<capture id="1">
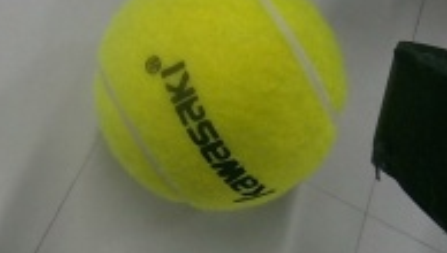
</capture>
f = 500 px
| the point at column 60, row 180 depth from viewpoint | 15.0 cm |
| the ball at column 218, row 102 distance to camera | 11.0 cm |
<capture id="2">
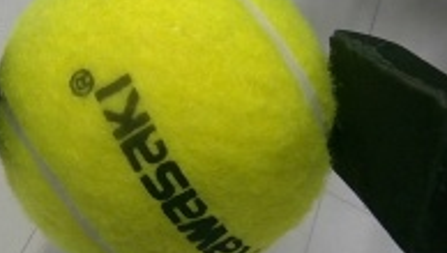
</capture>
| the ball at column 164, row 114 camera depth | 6.8 cm |
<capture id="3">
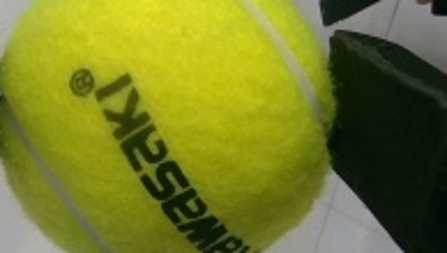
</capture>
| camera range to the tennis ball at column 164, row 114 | 6.8 cm |
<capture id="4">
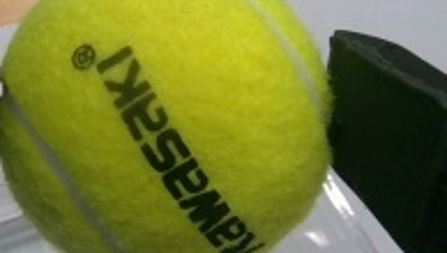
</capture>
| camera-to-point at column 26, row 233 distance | 23.2 cm |
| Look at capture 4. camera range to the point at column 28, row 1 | 34.0 cm |
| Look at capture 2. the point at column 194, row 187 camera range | 7.1 cm |
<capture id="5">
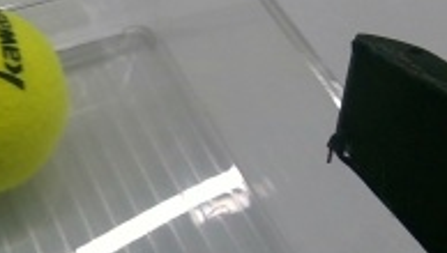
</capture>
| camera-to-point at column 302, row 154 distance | 23.6 cm |
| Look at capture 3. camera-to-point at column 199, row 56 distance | 6.9 cm |
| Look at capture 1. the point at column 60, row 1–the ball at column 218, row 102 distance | 9.3 cm |
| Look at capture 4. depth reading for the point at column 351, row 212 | 27.4 cm |
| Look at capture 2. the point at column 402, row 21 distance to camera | 26.6 cm |
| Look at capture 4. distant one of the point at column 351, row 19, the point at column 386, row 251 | the point at column 351, row 19 |
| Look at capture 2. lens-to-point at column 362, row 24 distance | 25.7 cm |
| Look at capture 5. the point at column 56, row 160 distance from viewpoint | 20.0 cm |
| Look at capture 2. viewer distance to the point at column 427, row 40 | 26.7 cm |
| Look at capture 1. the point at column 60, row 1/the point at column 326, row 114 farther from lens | the point at column 60, row 1 |
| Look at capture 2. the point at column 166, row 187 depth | 7.1 cm |
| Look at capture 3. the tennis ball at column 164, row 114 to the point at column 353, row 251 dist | 23.1 cm |
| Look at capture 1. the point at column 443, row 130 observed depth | 8.8 cm |
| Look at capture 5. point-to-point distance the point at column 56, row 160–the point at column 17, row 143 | 5.4 cm |
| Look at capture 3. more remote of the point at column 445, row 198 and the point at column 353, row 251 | the point at column 353, row 251 |
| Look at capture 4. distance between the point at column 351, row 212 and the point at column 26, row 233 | 16.4 cm |
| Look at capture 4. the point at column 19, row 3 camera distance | 33.8 cm |
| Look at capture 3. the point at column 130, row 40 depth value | 6.8 cm |
